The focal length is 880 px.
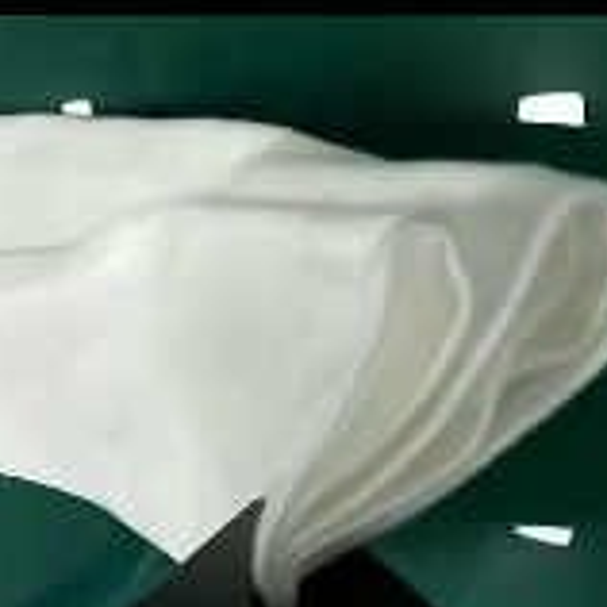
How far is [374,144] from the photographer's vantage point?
0.851 ft

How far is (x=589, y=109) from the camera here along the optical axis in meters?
0.243

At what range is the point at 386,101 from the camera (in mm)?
258

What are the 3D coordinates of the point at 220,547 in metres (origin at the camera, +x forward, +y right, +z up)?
(0.137, -0.013, -0.039)

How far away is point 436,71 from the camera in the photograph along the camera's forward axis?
254 mm

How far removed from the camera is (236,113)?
0.271 meters

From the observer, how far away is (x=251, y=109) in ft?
0.885

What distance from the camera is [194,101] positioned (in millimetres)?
276

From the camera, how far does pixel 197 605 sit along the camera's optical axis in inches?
4.51

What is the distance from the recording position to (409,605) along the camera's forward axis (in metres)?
0.117
